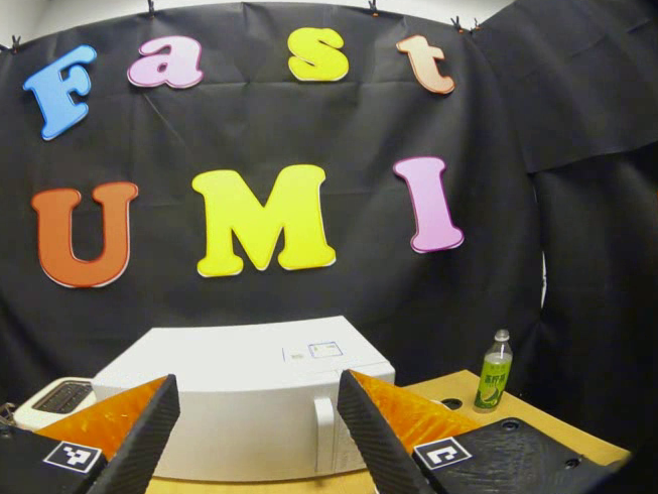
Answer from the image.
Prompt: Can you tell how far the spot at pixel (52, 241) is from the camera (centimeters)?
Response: 58.8 centimeters.

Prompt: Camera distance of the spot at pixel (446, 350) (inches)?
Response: 34.3 inches.

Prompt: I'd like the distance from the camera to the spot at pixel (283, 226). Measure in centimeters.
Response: 79.9 centimeters.

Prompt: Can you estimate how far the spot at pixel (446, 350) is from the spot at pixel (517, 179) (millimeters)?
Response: 657 millimeters.

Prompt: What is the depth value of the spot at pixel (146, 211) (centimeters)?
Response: 69.2 centimeters.

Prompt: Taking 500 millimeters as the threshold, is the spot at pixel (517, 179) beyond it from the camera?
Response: Yes.

